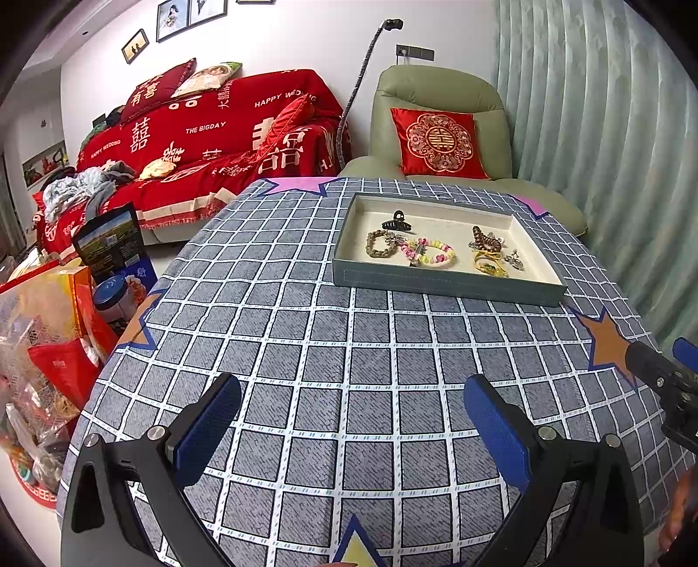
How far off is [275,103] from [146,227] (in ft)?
3.332

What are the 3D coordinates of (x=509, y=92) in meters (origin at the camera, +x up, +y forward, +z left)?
(1.249, 1.057, -0.950)

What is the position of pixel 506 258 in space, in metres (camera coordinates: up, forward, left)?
(0.058, 0.342, -0.223)

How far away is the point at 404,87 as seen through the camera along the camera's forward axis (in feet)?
3.457

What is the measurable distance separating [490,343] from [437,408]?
9.4 centimetres

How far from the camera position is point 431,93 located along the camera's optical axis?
3.434ft

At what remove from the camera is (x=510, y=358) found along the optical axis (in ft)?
0.732

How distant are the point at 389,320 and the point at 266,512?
20.0 centimetres

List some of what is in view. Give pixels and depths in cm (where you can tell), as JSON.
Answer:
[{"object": "olive-brown chunky chain bracelet", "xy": [382, 247]}, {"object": "brown spiral hair tie", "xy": [482, 237]}, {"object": "pastel pink-and-yellow beaded bracelet", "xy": [430, 252]}, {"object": "red wedding-print sofa throw", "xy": [227, 140], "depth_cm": 132.1}, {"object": "yellow cord bracelet", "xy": [487, 263]}, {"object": "blue-grey checked tablecloth", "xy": [349, 349], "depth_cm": 23.6}]

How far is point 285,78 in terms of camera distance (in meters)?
1.180

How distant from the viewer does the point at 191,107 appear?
47.30 inches

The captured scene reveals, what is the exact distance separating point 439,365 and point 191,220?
1.250m

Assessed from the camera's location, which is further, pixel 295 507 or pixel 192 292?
pixel 192 292

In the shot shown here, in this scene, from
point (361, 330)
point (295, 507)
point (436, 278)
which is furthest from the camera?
point (436, 278)

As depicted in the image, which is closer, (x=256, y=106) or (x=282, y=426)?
(x=282, y=426)

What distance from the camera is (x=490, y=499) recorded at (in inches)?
5.16

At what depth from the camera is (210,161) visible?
3.948ft

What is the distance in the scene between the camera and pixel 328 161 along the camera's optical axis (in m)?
0.939
